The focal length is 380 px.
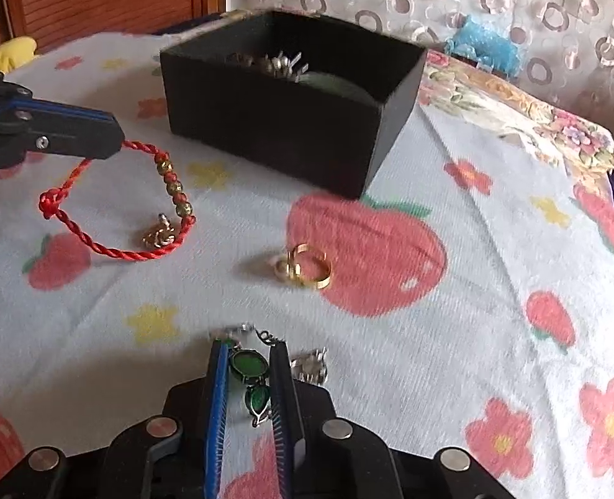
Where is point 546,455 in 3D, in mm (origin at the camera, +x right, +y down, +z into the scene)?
(101, 81, 117)

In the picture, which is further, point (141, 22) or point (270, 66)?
point (141, 22)

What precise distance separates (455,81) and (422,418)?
3.929 ft

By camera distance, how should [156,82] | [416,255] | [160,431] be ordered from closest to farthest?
1. [160,431]
2. [416,255]
3. [156,82]

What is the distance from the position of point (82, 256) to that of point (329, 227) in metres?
0.12

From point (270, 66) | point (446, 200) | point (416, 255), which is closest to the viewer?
point (416, 255)

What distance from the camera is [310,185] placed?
0.20 metres

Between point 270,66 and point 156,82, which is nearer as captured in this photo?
point 270,66

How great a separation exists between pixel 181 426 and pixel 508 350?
0.454 ft

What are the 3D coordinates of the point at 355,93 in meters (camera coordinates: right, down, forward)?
(0.032, -0.095, 0.221)

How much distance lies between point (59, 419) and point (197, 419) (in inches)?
2.65

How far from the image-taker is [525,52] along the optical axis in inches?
59.51

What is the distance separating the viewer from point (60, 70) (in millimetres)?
291

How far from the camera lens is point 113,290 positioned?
0.14m

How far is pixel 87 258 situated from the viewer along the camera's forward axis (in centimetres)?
15.0

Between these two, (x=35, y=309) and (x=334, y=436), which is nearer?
(x=334, y=436)

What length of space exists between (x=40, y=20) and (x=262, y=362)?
3.239 ft

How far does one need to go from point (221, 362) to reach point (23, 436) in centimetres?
8.2

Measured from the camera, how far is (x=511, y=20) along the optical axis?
4.768 ft

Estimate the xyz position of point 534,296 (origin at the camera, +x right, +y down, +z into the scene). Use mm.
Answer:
(118, 23, 170)

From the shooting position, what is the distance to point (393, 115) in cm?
18.5

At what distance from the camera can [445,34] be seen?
166.7cm

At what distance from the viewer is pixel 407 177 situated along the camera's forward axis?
0.22 meters
